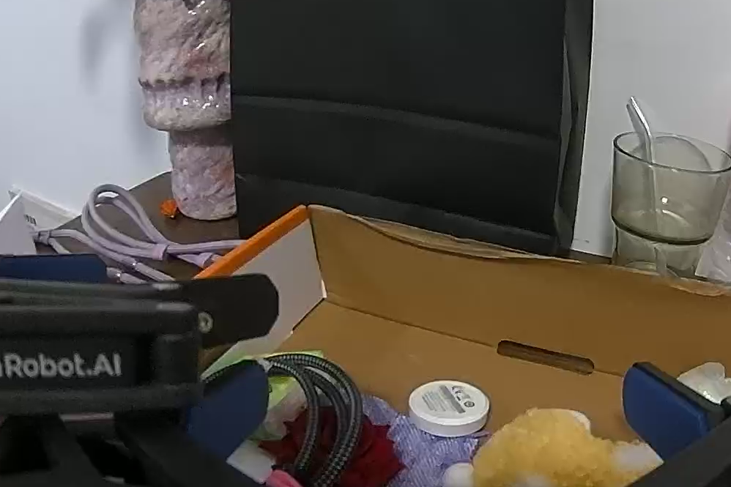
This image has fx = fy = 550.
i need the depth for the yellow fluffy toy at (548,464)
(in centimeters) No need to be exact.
About 19cm.
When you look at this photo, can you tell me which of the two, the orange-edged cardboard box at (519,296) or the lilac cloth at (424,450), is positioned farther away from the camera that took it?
The orange-edged cardboard box is the more distant one.
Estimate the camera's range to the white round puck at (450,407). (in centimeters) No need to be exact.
26cm, roughly.
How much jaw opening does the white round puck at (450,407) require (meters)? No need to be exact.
I'd estimate 0.04m.
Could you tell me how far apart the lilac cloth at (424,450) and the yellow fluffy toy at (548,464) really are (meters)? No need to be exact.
Roughly 0.07m in a straight line.
